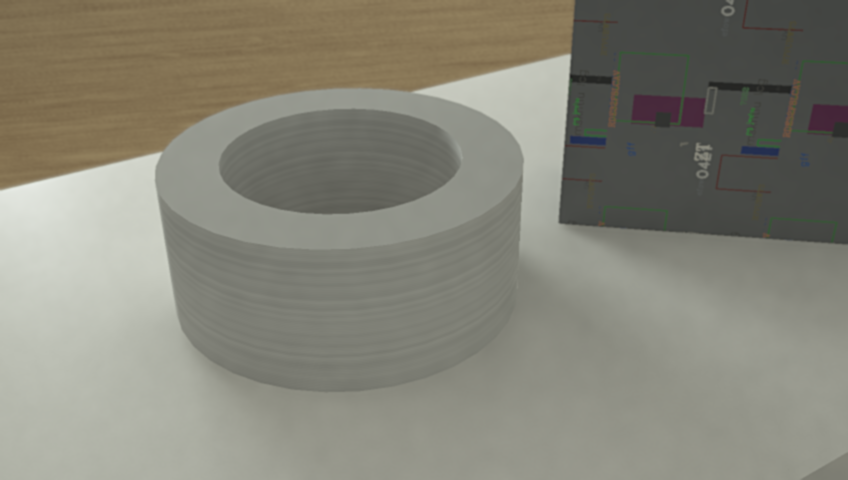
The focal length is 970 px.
Point (25, 217) sits 37.0 centimetres from the camera.
From the viewpoint of this photo, point (648, 343) is 29.9 centimetres away.
In this image, the depth of point (20, 214) is roughly 37.2 centimetres.
